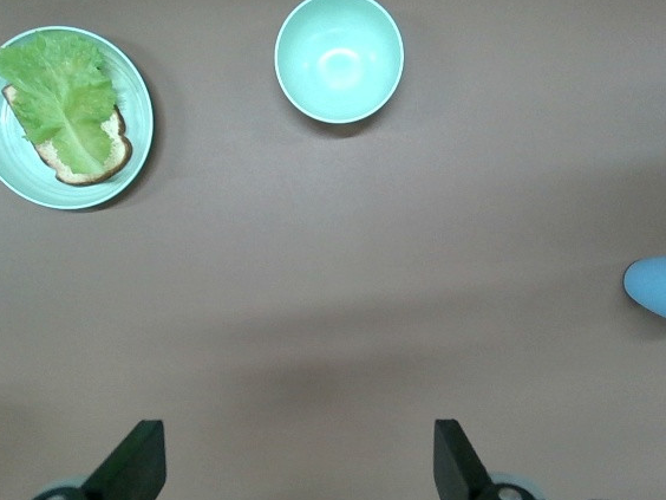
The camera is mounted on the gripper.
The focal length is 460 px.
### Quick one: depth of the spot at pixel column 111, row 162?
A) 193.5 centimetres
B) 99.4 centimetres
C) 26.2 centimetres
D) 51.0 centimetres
D)

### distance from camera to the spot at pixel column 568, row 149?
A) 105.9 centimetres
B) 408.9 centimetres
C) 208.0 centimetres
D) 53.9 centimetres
D)

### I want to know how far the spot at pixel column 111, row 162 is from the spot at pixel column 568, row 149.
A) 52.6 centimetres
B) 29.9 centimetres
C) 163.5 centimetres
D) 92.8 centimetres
A)

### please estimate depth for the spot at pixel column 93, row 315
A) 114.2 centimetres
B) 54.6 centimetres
B)

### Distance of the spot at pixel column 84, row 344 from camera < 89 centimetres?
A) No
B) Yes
B)

